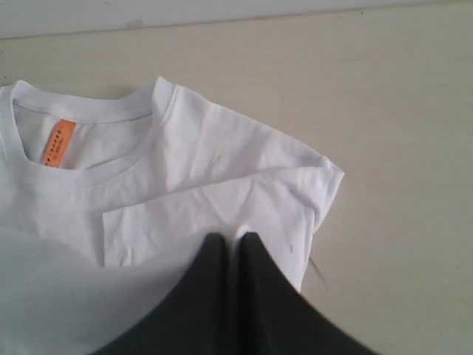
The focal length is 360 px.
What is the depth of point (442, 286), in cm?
23.4
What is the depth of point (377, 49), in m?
0.303
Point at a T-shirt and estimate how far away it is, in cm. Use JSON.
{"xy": [163, 166], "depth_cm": 29.9}
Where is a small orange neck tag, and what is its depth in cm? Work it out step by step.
Position in the image: (61, 134)
Edge pixels: (50, 165), (66, 120)
Size in pixels = sqrt((66 - 50)^2 + (165 - 120)^2) = 48 px
Physical size: about 4.6 cm
Depth = focal length * physical size / size in pixels = 360 * 4.6 / 48 = 34.5 cm
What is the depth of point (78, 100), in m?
0.353
